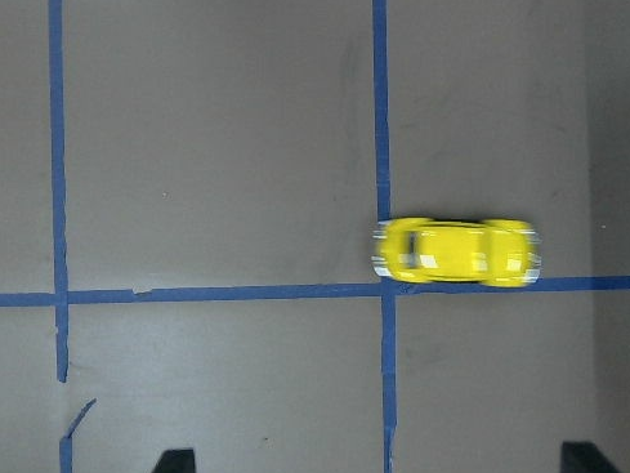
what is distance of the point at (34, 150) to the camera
18.2 inches
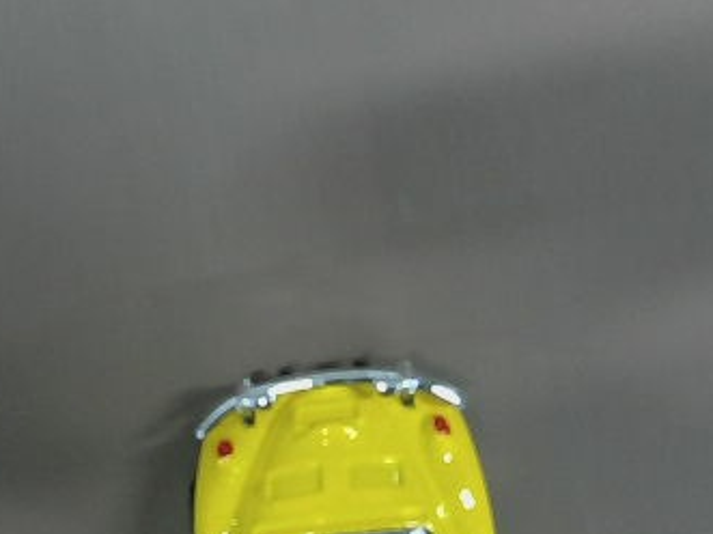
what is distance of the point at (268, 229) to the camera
6.5 inches
